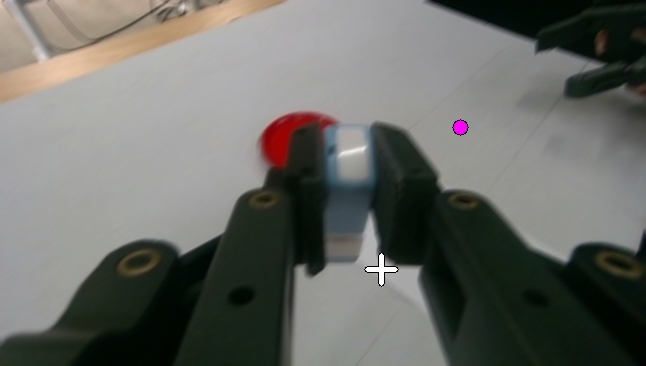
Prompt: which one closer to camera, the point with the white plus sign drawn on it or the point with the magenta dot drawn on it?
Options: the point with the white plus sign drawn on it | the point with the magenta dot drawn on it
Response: the point with the white plus sign drawn on it

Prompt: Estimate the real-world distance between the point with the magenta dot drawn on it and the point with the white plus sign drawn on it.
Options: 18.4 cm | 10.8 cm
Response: 18.4 cm

